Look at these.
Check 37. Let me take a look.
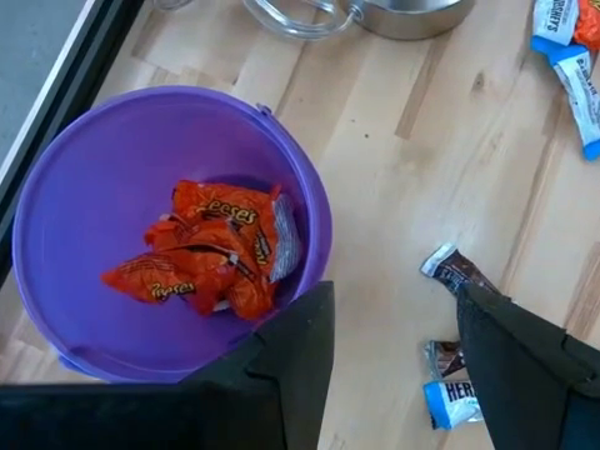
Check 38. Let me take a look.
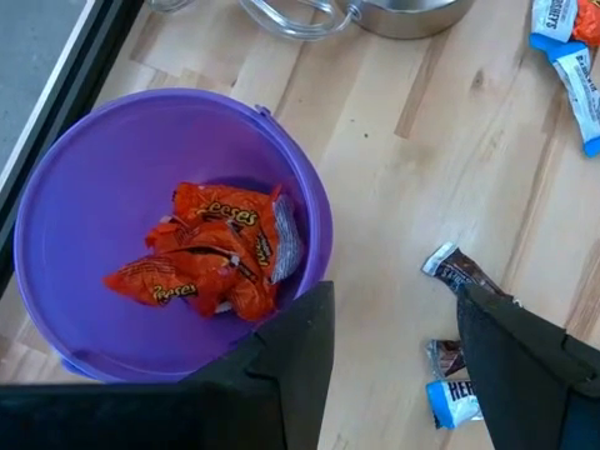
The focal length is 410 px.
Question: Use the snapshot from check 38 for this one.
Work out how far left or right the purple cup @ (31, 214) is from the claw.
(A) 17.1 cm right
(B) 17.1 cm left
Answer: B

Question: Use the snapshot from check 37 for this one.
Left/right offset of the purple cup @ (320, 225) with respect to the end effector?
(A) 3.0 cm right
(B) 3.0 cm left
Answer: B

